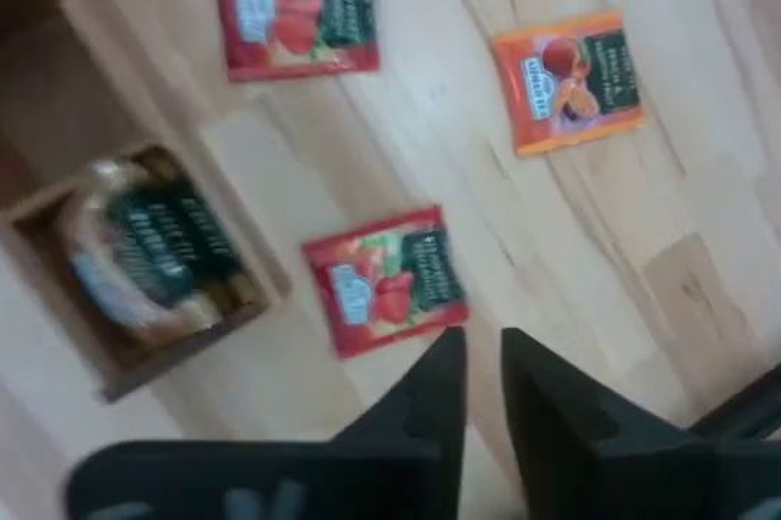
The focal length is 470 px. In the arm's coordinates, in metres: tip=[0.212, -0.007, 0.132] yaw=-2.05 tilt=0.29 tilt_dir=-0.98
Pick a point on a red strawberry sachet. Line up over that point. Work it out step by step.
Red strawberry sachet: pixel (394, 296)
Spot straight below the gripper: (424, 269)
Error right in the image ~ -0.016 m
Error up in the image ~ -0.014 m
Image right, in the arm's axes = (cos(yaw), sin(yaw)) = (cos(-2.05), sin(-2.05)) = (-0.461, -0.887)
Image up, in the arm's axes = (-sin(yaw), cos(yaw)) = (0.887, -0.461)
Move = error right * image right + error up * image up = -0.016 * (-0.461, -0.887) + (-0.014) * (0.887, -0.461) = (-0.005, 0.021) m
Target = tip + move = (0.212, -0.007) + (-0.005, 0.021) = (0.207, 0.014) m
Length of the move = sqrt((-0.005)**2 + 0.021**2) = 0.022 m
Lined up already (within 0.02 m)? 0.022 >= 0.02, so no
